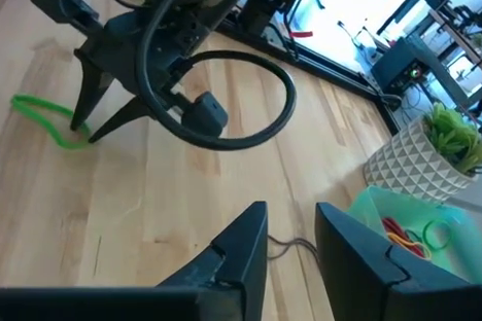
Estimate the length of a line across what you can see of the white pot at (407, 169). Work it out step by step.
Actual size ≈ 11.6 cm
Edges: (387, 144), (439, 201)
Apparent size = √((439 − 387)² + (201 − 144)²) = 77 px
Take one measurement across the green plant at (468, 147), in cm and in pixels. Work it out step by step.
Actual size ≈ 6.5 cm
Edges: (458, 170), (476, 130)
Apparent size = √((476 − 458)² + (170 − 130)²) = 44 px
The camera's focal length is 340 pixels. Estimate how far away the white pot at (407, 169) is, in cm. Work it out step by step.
Distance from the camera = focal length × actual size ÷ apparent size = 340 × 11.6 ÷ 77 = 51.2 cm
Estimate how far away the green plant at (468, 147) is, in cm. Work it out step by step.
Distance from the camera = focal length × actual size ÷ apparent size = 340 × 6.5 ÷ 44 = 50.2 cm
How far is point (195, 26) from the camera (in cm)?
28.7
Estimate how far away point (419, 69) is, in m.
3.384
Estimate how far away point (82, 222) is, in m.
0.275
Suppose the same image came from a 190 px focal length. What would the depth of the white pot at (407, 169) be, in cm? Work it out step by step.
Distance from the camera = focal length × actual size ÷ apparent size = 190 × 11.6 ÷ 77 = 28.6 cm
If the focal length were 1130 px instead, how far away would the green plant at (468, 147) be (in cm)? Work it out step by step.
Distance from the camera = focal length × actual size ÷ apparent size = 1130 × 6.5 ÷ 44 = 166.9 cm
